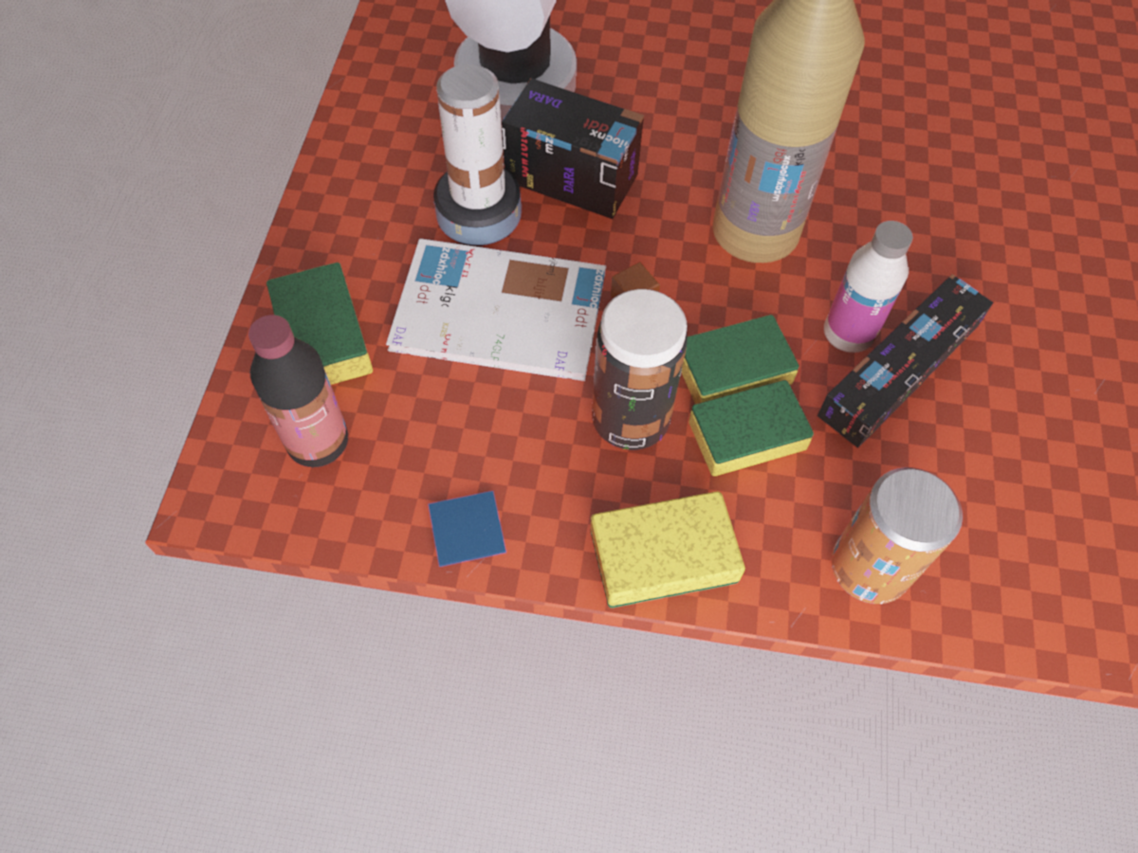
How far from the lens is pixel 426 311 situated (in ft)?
3.02

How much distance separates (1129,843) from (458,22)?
1467 mm

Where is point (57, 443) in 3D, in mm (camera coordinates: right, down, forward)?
(-914, 30, 1758)

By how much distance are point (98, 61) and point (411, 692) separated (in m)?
1.64

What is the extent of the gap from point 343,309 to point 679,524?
358 mm

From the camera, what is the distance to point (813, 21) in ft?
2.44

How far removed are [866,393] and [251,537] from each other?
0.54m

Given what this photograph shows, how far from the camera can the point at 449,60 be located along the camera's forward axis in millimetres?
1100

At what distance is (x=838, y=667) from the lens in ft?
5.18

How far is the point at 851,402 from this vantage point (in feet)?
2.77

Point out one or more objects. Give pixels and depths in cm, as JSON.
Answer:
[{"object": "sponge", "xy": [322, 318], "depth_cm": 88.3}, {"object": "box", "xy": [572, 147], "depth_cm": 92.9}]

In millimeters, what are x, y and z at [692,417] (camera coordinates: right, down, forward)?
(108, -8, 859)

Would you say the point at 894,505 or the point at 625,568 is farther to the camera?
the point at 625,568

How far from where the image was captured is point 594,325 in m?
0.91

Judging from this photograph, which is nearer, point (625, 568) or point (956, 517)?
point (956, 517)

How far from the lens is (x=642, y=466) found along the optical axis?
0.85 metres

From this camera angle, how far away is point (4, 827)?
56.96 inches

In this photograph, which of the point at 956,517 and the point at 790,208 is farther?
the point at 790,208
